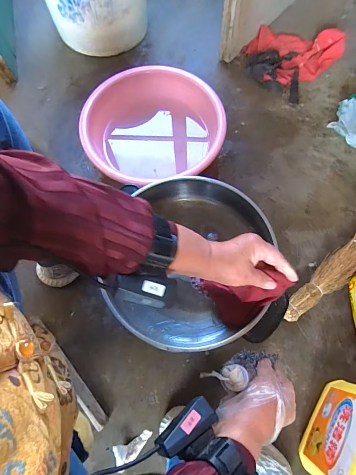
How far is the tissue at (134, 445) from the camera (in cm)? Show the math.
Endpoints: (113, 454), (152, 433)
Actual size ≈ 8.5 cm
Size in pixels = sqrt((152 - 113)^2 + (454 - 433)^2) = 44 px
Focal length ≈ 300 px
Depth = focal length * actual size / size in pixels = 300 * 8.5 / 44 = 58.0 cm
